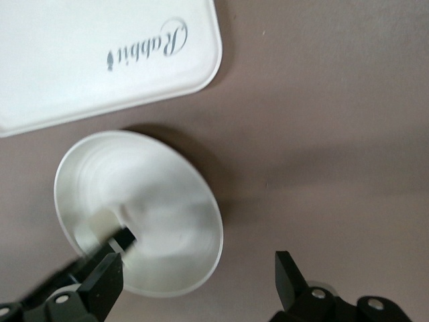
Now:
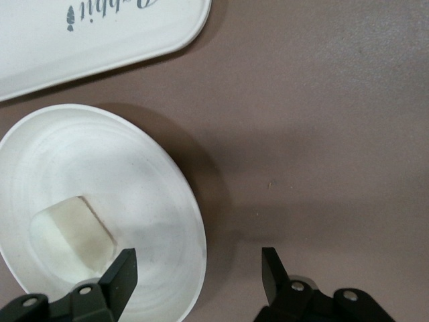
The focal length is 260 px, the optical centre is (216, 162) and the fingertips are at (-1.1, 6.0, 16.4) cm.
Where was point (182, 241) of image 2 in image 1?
[200, 233]
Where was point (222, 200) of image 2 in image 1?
[231, 198]
